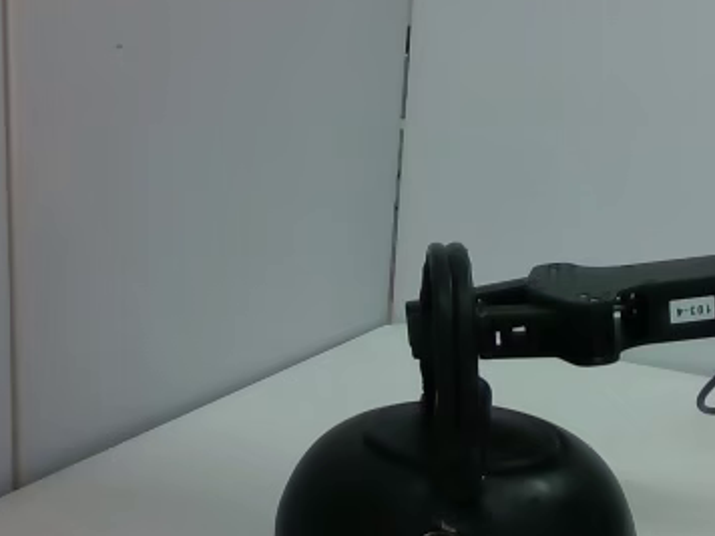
Question: What's the z-distance of point <509, 171> from the camera?
Answer: approximately 89.4 centimetres

Question: What's the z-distance of point <115, 33> from the camera?
Answer: approximately 61.1 centimetres

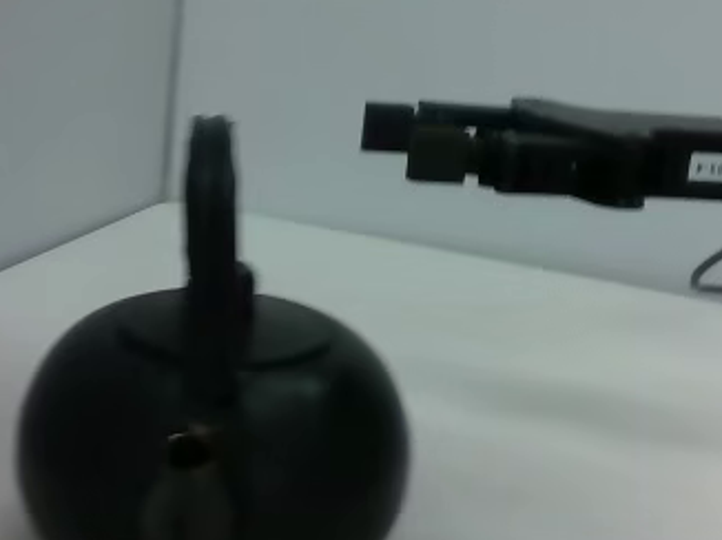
Question: What's the z-distance of point <116, 377> from the camera?
Answer: approximately 41.7 centimetres

Question: What's the z-distance of point <647, 49> from the camera?
Answer: approximately 82.7 centimetres

